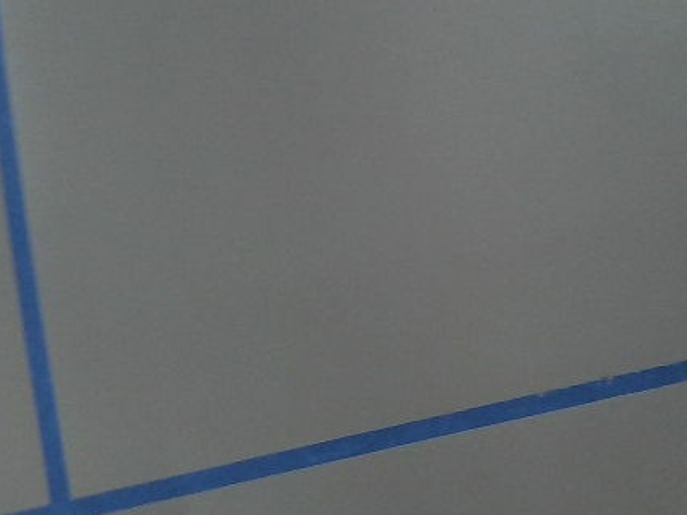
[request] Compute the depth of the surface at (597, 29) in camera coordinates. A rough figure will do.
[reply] Roughly 0.37 metres.
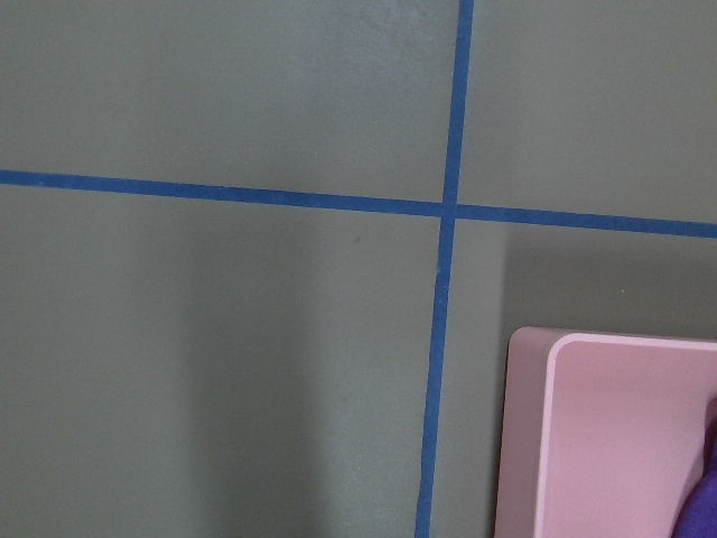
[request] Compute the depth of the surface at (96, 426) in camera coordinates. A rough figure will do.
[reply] Roughly 0.37 metres.
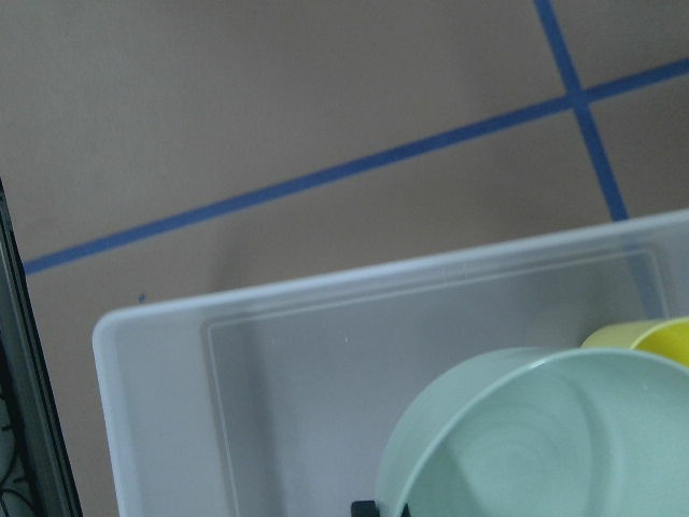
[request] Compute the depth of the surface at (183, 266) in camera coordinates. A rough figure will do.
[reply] Roughly 0.35 metres.
